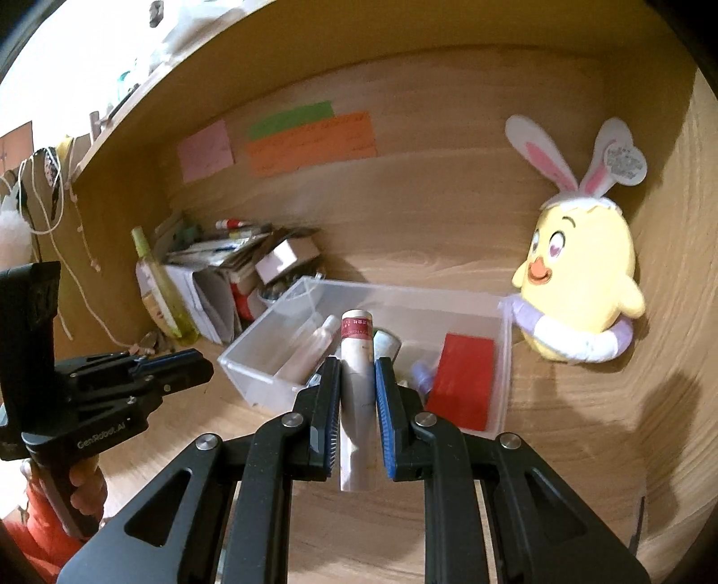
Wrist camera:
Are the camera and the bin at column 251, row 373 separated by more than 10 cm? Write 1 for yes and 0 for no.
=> 1
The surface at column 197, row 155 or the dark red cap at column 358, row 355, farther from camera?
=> The surface at column 197, row 155 is the farther one.
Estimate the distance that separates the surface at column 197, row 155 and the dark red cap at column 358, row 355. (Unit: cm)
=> Somewhere around 50.1 cm.
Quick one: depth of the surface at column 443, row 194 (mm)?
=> Maybe 327 mm.
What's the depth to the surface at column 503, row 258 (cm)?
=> The depth is 34.1 cm.
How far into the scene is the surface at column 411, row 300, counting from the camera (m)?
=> Somewhere near 0.305 m.
